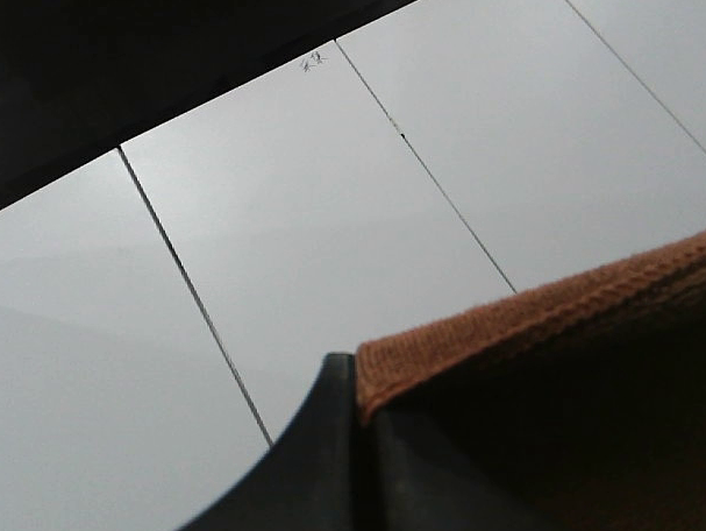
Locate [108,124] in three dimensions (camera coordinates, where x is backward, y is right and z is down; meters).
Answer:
(-1.847, -0.785, -0.455)

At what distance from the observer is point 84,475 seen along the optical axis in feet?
2.217

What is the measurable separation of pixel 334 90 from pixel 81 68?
1416mm

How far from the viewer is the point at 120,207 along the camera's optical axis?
794mm

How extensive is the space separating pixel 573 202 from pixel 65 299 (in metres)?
0.697

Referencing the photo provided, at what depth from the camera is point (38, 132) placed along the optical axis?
1.833 metres

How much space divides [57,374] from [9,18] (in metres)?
1.792

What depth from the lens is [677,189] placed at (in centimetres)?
82.1

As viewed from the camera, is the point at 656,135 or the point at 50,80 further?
the point at 50,80

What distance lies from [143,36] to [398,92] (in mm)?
1438

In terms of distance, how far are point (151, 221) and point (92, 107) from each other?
1.304 meters

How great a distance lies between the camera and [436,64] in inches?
34.87

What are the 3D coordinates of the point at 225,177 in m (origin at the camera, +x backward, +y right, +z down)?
(-0.814, -0.182, -0.125)

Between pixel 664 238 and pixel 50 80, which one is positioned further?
pixel 50 80

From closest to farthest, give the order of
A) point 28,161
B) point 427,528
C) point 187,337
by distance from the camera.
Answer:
point 427,528
point 187,337
point 28,161

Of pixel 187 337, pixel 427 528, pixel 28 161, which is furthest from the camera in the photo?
pixel 28 161

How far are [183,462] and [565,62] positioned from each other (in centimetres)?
78.9

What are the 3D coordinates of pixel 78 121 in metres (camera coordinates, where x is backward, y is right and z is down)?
(-1.849, -0.882, -0.463)

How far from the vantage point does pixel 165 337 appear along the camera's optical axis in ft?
2.399

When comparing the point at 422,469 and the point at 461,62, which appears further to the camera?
the point at 461,62

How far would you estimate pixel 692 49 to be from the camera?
2.962ft

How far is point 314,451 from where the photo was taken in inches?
3.17

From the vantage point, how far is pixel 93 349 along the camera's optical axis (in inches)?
28.54
